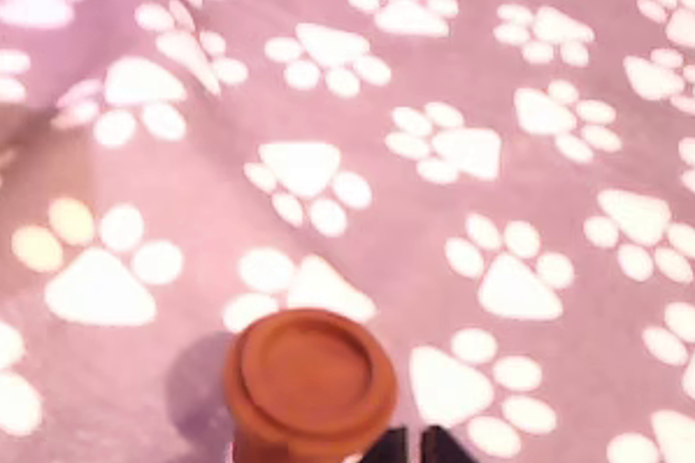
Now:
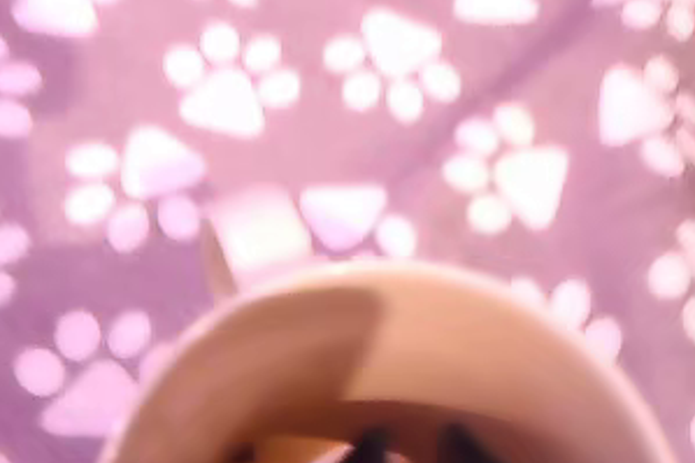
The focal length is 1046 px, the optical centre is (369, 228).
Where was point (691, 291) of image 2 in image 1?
out of view
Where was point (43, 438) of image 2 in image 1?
out of view
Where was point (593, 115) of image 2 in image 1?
out of view
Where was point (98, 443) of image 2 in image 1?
out of view
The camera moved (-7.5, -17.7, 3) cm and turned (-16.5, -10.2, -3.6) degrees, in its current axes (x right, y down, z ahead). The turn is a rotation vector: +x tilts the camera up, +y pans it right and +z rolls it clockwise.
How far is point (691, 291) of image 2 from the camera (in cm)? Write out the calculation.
In image 1: out of view, so can't triangulate
Depth by eye ~ 23.7 cm
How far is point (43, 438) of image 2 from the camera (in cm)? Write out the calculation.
In image 1: out of view, so can't triangulate
Depth by eye ~ 21.6 cm
